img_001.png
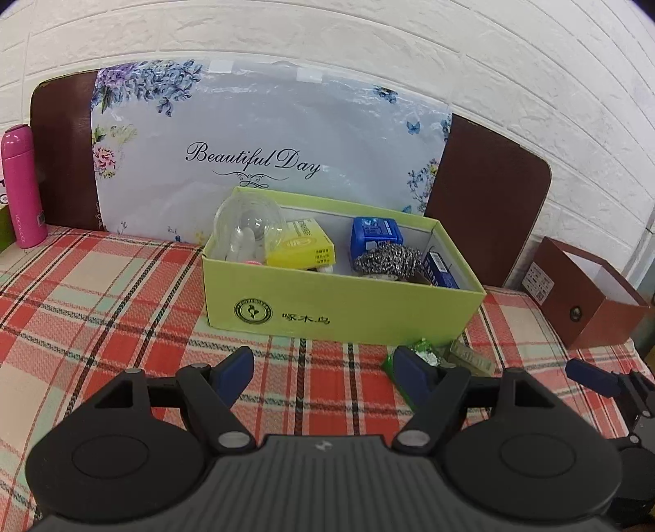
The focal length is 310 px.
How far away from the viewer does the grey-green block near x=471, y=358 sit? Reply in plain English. The depth is 30.1 cm.
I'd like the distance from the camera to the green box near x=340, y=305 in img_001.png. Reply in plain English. Looks like 27.7 cm.
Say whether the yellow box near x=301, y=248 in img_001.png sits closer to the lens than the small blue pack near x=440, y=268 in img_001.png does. yes
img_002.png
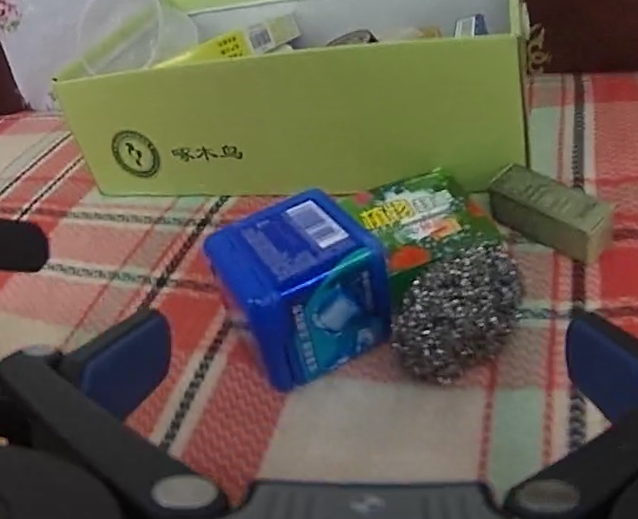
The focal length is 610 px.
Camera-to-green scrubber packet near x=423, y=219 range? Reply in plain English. About 28.5 cm.
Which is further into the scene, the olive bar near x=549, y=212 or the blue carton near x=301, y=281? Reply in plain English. The olive bar is deeper.
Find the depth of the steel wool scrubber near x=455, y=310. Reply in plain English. Roughly 21.5 cm from the viewpoint.
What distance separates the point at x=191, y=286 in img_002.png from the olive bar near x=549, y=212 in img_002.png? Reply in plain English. About 17.7 cm.
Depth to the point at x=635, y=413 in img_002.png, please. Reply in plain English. That's 7.2 cm.
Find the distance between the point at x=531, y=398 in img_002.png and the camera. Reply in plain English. The point at x=531, y=398 in img_002.png sits about 21.8 cm away.
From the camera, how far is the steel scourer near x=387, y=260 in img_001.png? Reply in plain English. Depth: 32.5 cm.
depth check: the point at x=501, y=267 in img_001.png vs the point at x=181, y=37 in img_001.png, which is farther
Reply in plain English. The point at x=501, y=267 in img_001.png is the more distant one.
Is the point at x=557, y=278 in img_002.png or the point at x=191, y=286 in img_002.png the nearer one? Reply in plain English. The point at x=557, y=278 in img_002.png, by the look of it.
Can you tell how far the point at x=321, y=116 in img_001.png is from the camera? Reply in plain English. 32.4 cm, roughly.
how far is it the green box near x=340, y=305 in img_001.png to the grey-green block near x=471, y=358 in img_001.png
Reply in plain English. Roughly 16.4 cm.
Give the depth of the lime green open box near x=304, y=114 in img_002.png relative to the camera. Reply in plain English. Roughly 31.3 cm.
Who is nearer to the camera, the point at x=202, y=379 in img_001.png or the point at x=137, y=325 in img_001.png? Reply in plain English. The point at x=202, y=379 in img_001.png.
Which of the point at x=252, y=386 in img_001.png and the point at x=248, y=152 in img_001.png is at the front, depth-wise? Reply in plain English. Closer: the point at x=252, y=386 in img_001.png
